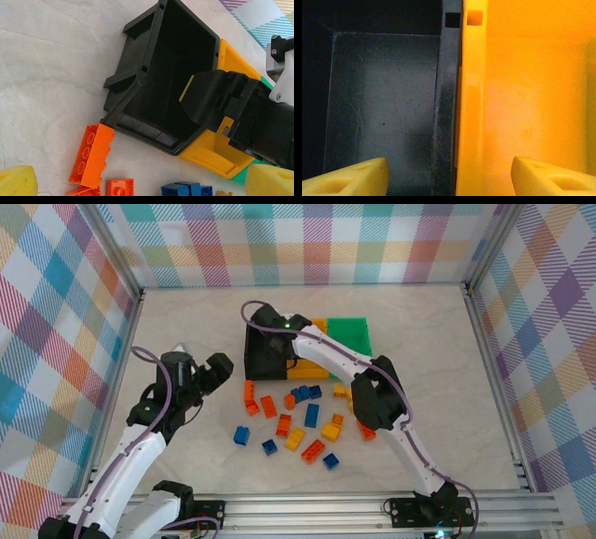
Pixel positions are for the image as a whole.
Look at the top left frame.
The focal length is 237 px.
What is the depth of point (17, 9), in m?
0.253
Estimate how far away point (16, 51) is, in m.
0.244
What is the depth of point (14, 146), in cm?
22.4
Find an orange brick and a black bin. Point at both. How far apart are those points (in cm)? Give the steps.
Orange brick: pixel (91, 153), depth ~ 23.8 cm
Black bin: pixel (184, 58), depth ~ 38.4 cm
Difference across the image ~ 16.8 cm
Depth difference = 38.4 - 23.8 = 14.6 cm
Straight-line distance = sqrt(difference across the image**2 + depth difference**2) = sqrt(16.8**2 + 14.6**2) = 22.3 cm
